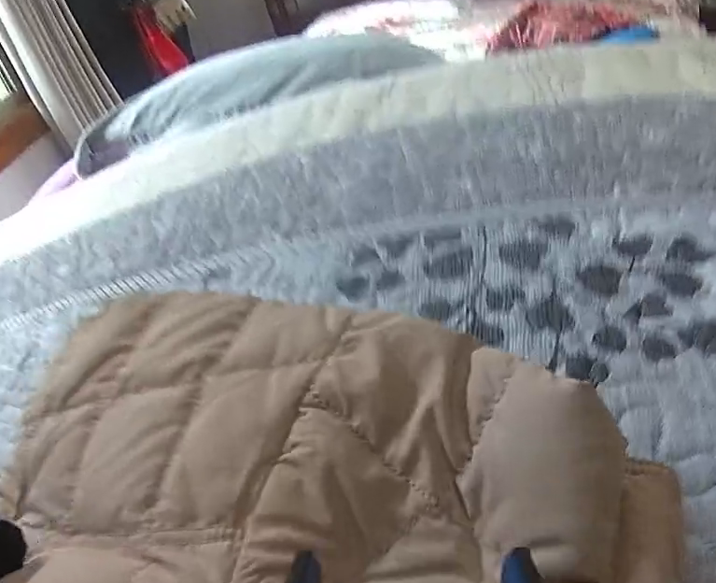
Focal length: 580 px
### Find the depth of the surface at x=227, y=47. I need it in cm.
That's 271.1 cm.

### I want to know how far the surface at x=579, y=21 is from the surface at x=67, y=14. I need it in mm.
Straight line: 1756 mm.

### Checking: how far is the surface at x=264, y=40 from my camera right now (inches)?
About 105.0 in from the camera.

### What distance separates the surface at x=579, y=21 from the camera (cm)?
Somewhere near 133.1 cm.

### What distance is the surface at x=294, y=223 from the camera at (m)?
I'd estimate 0.403 m.

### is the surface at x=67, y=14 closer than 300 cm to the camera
Yep.

